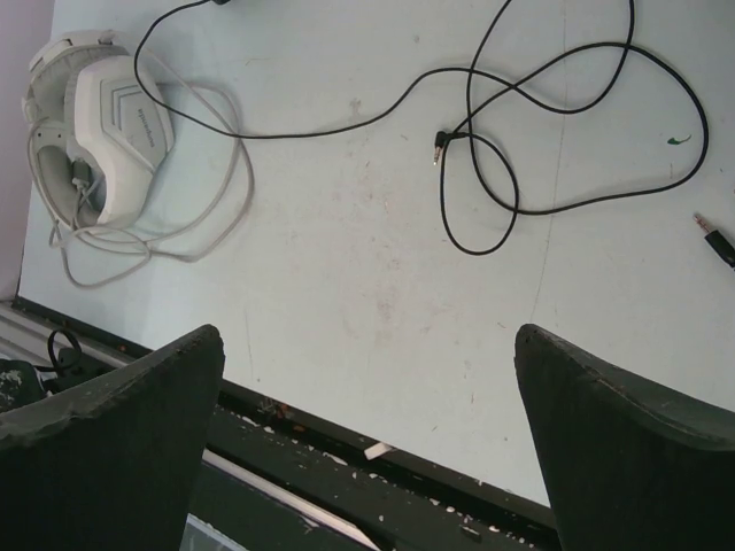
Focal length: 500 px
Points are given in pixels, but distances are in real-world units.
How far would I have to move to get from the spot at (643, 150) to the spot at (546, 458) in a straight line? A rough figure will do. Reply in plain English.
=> I'd say 262 millimetres.
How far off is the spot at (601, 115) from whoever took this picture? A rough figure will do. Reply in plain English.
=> Estimated at 324 millimetres.
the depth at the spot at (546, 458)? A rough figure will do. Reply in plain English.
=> Depth: 122 millimetres.
